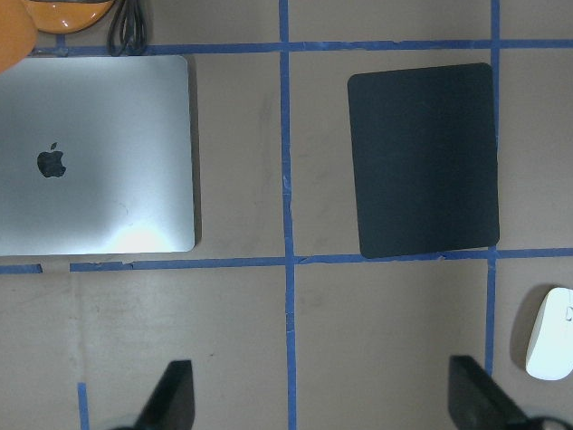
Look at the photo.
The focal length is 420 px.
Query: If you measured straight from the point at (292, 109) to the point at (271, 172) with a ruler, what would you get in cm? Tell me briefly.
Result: approx 7.5 centimeters
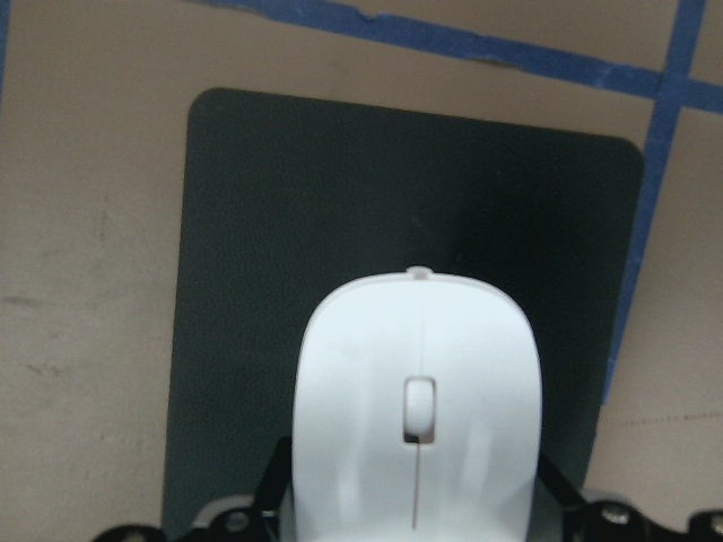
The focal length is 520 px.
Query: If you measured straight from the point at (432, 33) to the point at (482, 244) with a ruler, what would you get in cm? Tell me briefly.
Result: approx 7.7 centimeters
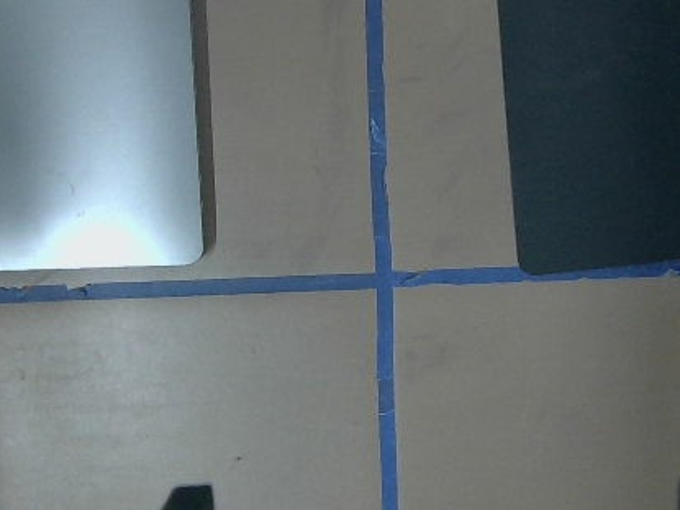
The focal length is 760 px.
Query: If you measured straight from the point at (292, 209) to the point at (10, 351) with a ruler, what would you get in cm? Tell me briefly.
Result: approx 19.2 centimeters
